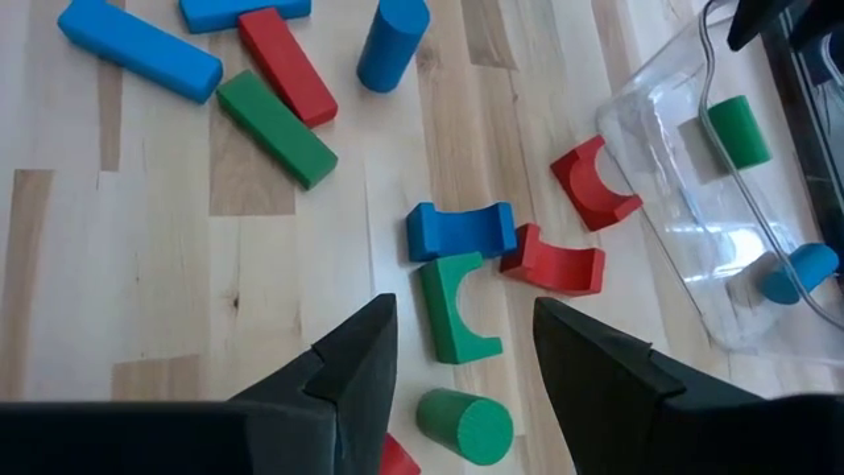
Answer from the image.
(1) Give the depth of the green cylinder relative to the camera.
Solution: 0.195 m
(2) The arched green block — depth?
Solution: 0.242 m
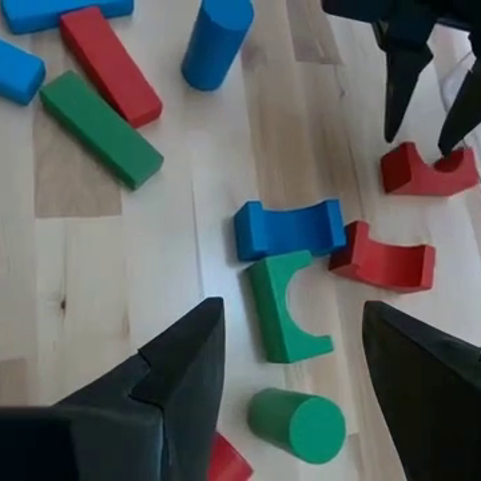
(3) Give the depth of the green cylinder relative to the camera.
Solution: 0.196 m
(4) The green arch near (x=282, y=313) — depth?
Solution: 0.239 m
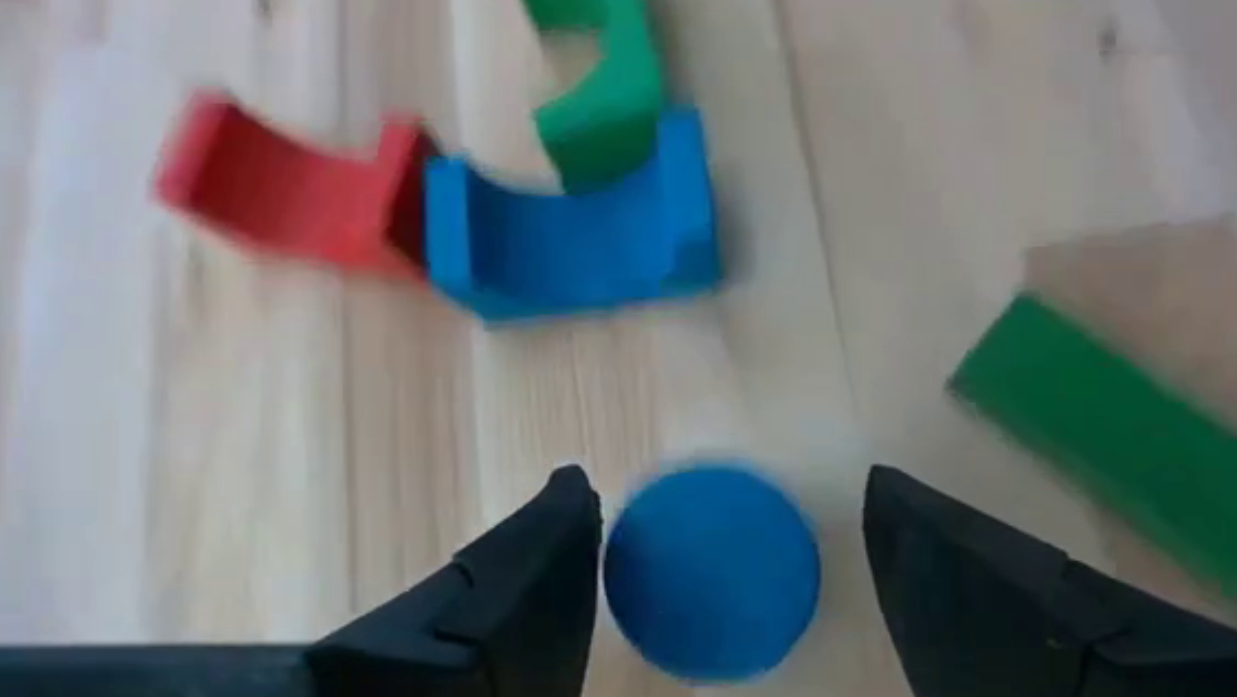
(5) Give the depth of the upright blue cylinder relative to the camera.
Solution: 0.094 m
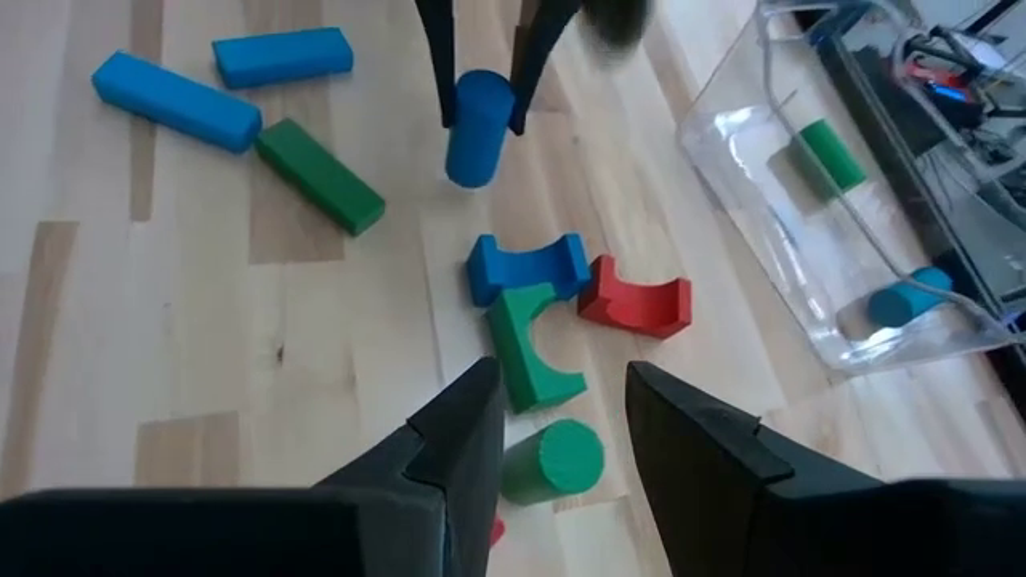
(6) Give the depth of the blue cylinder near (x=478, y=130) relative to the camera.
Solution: 0.266 m
